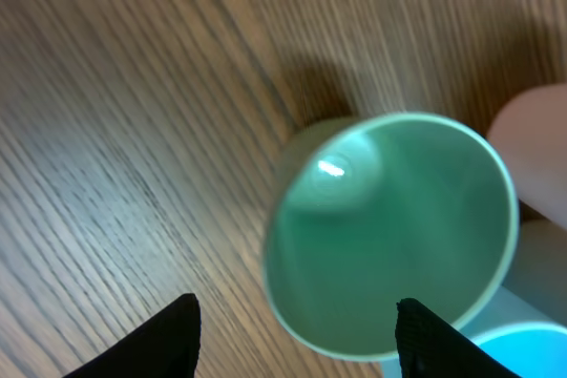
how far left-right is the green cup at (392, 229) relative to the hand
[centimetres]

4.2 centimeters right

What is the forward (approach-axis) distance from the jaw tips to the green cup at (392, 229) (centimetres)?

around 6.1 centimeters

